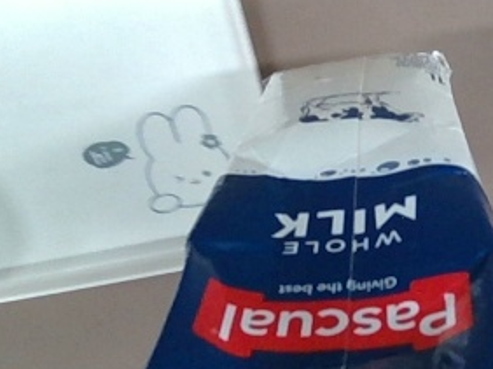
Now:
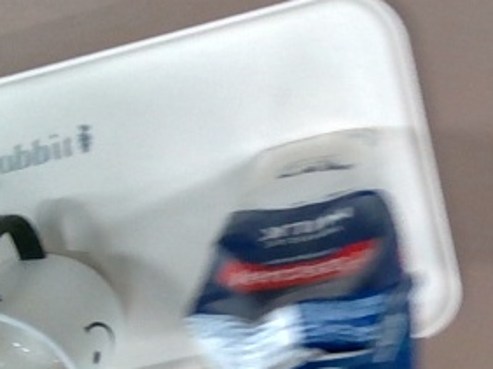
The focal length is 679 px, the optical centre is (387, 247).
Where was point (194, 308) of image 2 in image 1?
moved
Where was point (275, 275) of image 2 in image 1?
moved
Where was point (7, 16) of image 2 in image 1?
out of view
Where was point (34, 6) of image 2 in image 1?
out of view
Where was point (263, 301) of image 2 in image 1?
moved
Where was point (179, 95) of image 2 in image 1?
out of view
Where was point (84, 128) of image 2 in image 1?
out of view
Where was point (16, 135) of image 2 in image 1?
out of view
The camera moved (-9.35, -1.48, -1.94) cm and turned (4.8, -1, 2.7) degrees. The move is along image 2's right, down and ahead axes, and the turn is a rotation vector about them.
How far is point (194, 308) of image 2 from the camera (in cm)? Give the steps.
Match in image 1: it moved, so can't triangulate
Depth ≈ 22.2 cm
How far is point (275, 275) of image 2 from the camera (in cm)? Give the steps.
Match in image 1: it moved, so can't triangulate
Depth ≈ 23.9 cm
